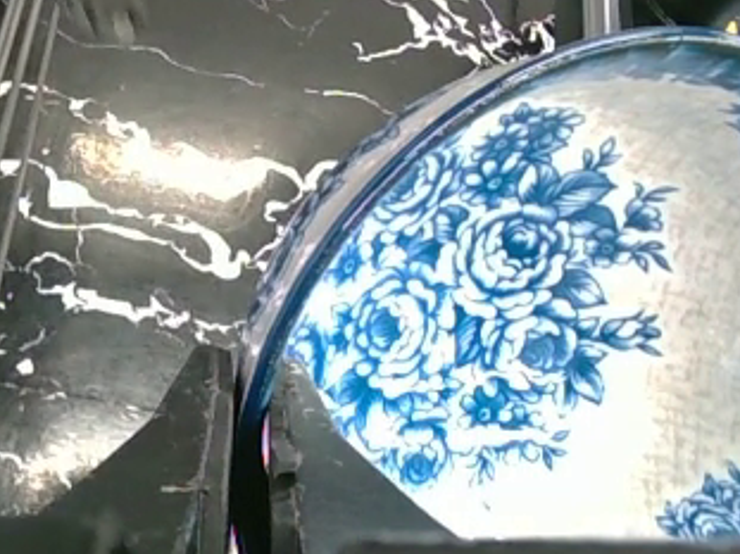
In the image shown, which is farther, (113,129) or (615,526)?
(113,129)

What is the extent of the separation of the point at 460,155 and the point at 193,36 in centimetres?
33.5

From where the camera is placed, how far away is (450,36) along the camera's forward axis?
1.708ft

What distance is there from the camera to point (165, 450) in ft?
0.326

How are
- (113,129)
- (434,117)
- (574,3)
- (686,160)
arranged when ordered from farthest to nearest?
1. (574,3)
2. (113,129)
3. (686,160)
4. (434,117)

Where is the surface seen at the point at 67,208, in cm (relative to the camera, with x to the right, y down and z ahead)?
(-13.4, -3.1, 40.0)

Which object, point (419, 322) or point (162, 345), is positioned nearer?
point (419, 322)

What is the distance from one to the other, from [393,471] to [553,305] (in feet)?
0.261

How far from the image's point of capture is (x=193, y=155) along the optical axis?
0.433 meters

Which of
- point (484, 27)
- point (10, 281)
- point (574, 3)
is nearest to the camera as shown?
point (10, 281)

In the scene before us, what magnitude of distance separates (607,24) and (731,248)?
42.2 cm

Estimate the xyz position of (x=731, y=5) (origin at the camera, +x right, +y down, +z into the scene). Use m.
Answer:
(0.202, -0.153, 0.540)

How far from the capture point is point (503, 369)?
0.558ft

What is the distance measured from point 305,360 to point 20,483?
9.91 inches

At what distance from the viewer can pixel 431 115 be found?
0.123m

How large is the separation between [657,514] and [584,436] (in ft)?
0.060

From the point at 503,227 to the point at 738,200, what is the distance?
39 mm

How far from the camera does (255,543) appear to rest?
0.374 ft

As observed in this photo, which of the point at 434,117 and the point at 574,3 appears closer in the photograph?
the point at 434,117

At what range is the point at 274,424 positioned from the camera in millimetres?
111

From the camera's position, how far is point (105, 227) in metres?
0.404

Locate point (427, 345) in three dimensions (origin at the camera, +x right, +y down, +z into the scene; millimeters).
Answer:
(10, 12, 165)

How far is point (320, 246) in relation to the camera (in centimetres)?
11.6
